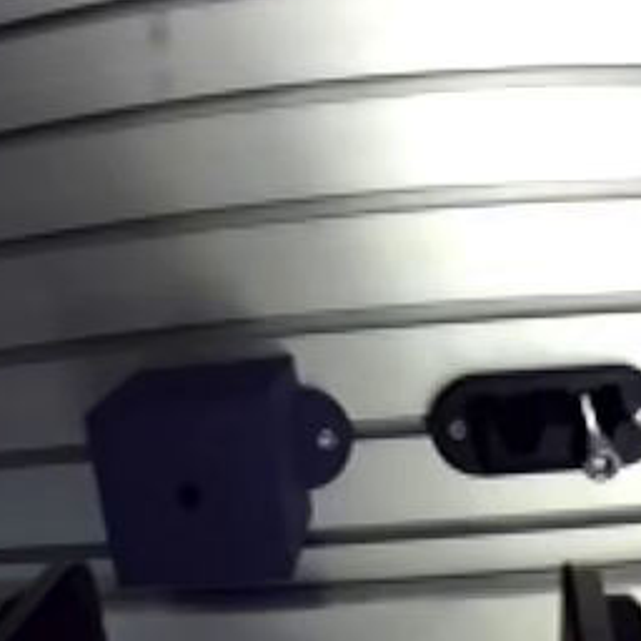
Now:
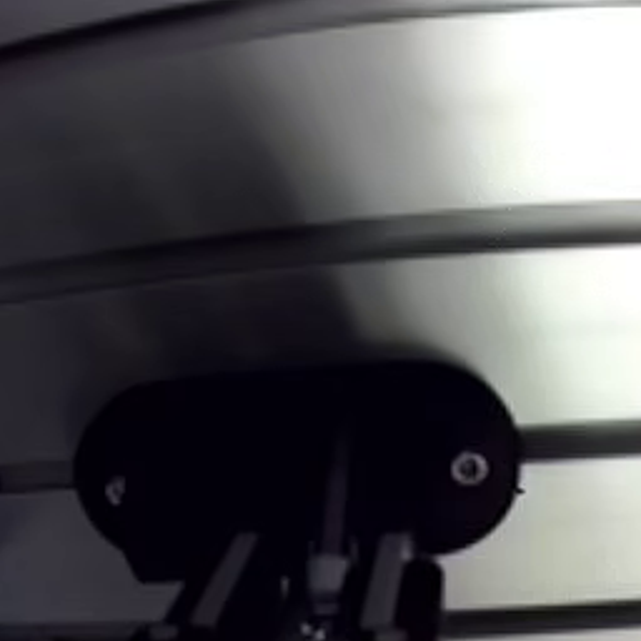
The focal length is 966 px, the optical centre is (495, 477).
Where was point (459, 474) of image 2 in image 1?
[639, 420]
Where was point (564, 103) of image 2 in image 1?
out of view
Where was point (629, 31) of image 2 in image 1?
out of view
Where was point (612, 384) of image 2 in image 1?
out of view
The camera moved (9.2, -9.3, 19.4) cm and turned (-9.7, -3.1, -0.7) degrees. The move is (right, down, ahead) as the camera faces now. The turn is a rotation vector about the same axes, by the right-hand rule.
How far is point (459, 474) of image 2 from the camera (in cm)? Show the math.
Match in image 1: (639, 420)
Lens distortion: small
Without the rotation = (639, 420) rotated by (9.7, 3.1, 0.7) degrees = (699, 253)
Parallax in x = 699 - 459 = 240 px
Pixels from centre = 699 - 495 = 204 px
Depth = (focal length × move right - pixels from centre × move ahead) / parallax = (966 × 9.2 - 204 × 19.4) / 240 = (8887.2 - 3957.6) / 240 = 4929.6 / 240 = 20.5 cm
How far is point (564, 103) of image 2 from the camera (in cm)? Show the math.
Match in image 1: out of view, so can't triangulate
Estimated depth ≈ 18.0 cm
